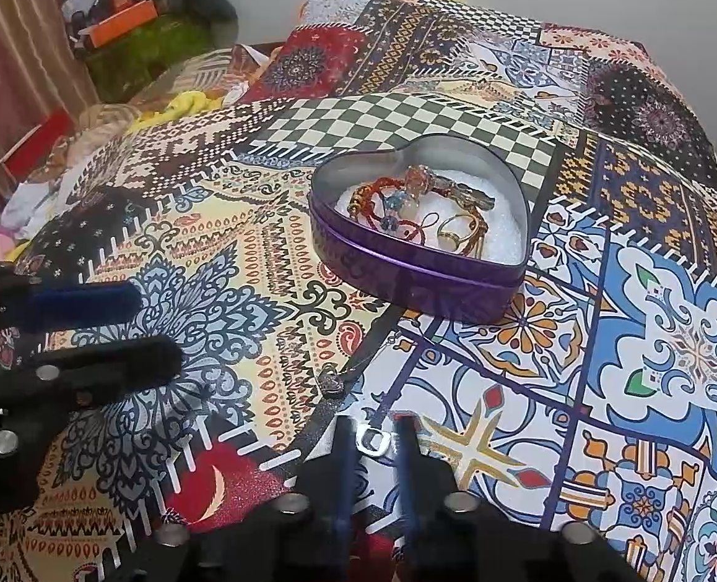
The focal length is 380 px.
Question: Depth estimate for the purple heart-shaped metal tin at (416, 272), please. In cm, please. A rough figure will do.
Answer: Around 14 cm.

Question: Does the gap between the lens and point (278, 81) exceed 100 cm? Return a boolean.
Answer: False

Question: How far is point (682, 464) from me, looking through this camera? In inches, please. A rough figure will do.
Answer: Around 4 in.

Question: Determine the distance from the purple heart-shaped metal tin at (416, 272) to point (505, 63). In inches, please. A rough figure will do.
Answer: Around 20 in.

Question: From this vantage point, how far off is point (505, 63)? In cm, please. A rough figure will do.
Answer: Around 48 cm.

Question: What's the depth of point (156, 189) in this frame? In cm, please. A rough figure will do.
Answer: Around 23 cm.

